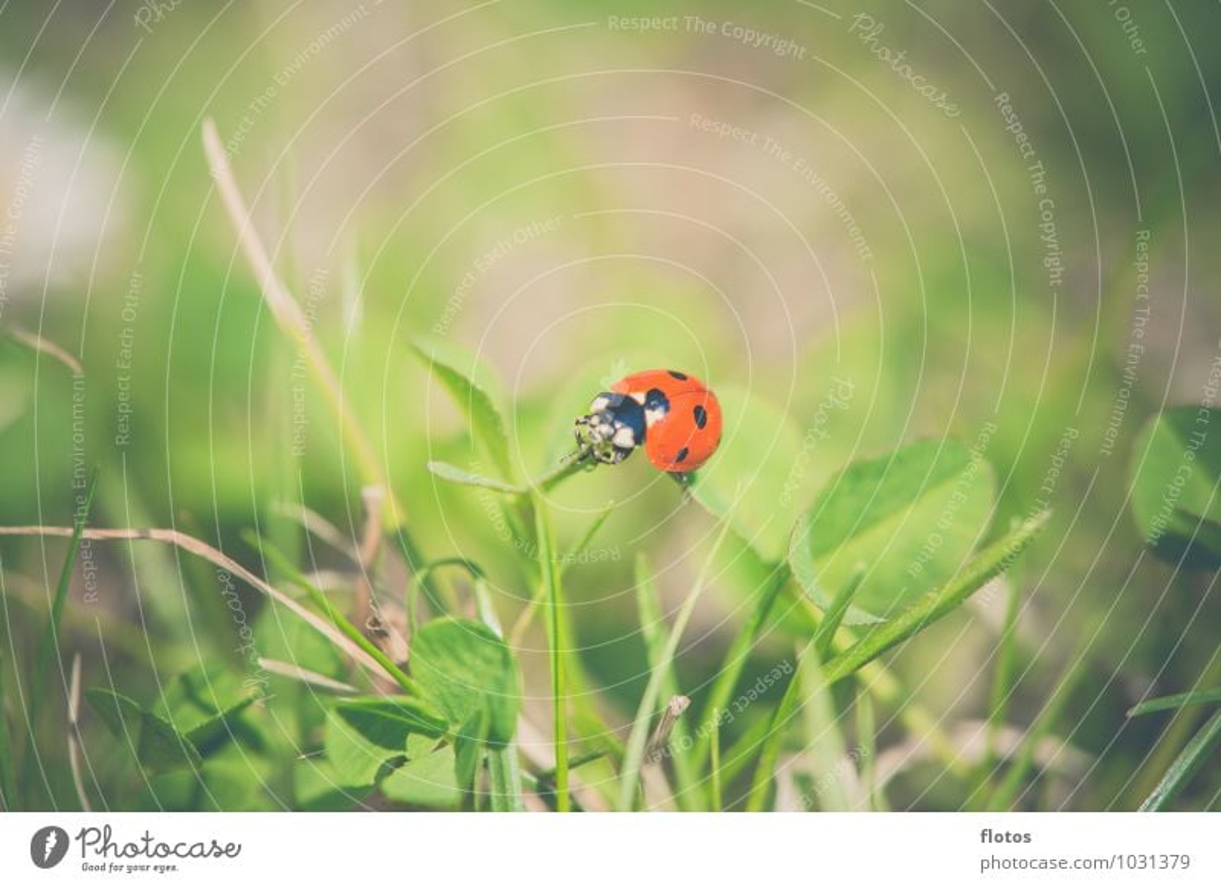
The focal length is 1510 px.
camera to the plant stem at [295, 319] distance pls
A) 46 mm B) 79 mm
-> B
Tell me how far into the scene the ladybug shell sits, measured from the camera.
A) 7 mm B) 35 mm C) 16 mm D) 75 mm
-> D
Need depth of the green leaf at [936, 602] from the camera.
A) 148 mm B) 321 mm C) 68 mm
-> C
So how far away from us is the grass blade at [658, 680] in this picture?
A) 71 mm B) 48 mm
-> A
